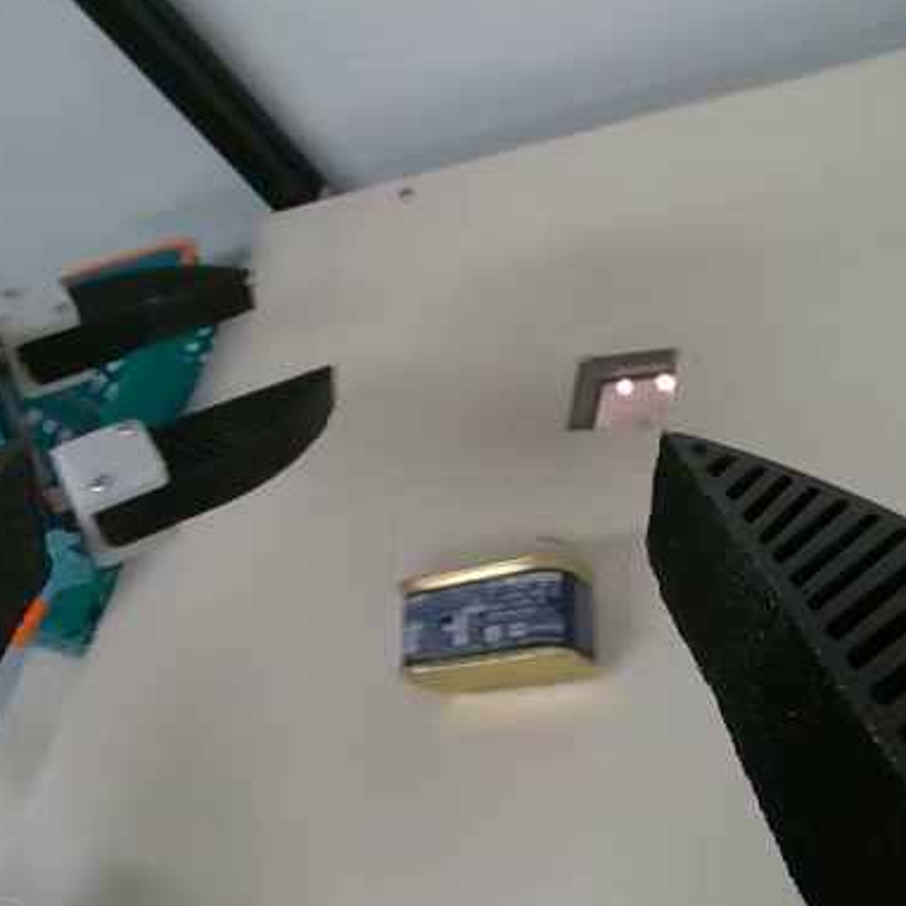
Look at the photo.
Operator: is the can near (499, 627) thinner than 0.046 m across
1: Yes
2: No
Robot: 2: No
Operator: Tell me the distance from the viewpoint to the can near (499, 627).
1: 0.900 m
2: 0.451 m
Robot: 2: 0.451 m
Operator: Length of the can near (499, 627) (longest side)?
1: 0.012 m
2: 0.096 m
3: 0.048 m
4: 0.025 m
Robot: 2: 0.096 m
